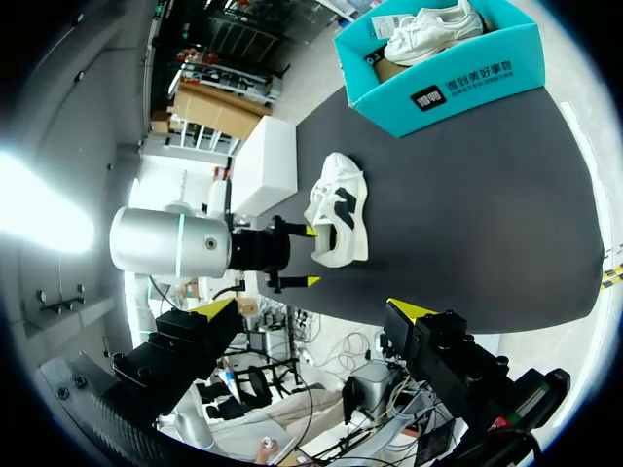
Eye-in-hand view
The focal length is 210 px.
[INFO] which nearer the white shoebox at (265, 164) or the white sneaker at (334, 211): the white sneaker
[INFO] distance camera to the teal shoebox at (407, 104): 11.4 inches
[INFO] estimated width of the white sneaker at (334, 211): 5.2 inches
